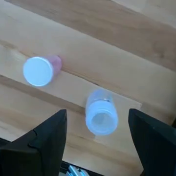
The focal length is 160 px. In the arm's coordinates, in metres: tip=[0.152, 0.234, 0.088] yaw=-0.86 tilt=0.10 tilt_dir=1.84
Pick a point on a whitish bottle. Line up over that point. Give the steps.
Whitish bottle: at (101, 115)
Where the gripper would land: (101, 78)
Gap right in the image ≈ 0.001 m
Gap up in the image ≈ -0.018 m
Image right, in the arm's axes = (cos(yaw), sin(yaw)) = (cos(-0.86), sin(-0.86)) = (0.652, -0.758)
Image up, in the arm's axes = (-sin(yaw), cos(yaw)) = (0.758, 0.652)
Move = gap right · image right + gap up · image up = 0.001 · (0.652, -0.758) + (-0.018) · (0.758, 0.652) = (-0.013, -0.012) m
Target = tip + move = (0.152, 0.234) + (-0.013, -0.012) = (0.139, 0.222) m
Length of the move = √((-0.013)² + (-0.012)²) = 0.018 m
Lined up before moving (within 0.02 m)? 0.018 < 0.02, so yes
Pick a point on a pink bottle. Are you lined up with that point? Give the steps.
Pink bottle: at (41, 71)
Where the gripper would land: (101, 78)
Gap right in the image ≈ -0.053 m
Gap up in the image ≈ 0.022 m
Image right, in the arm's axes = (cos(yaw), sin(yaw)) = (cos(-0.86), sin(-0.86)) = (0.652, -0.758)
Image up, in the arm's axes = (-sin(yaw), cos(yaw)) = (0.758, 0.652)
Move = gap right · image right + gap up · image up = -0.053 · (0.652, -0.758) + 0.022 · (0.758, 0.652) = (-0.018, 0.055) m
Target = tip + move = (0.152, 0.234) + (-0.018, 0.055) = (0.134, 0.289) m
Length of the move = √((-0.018)² + 0.055²) = 0.058 m
Lined up (within 0.02 m)? 0.058 ≥ 0.02, so no
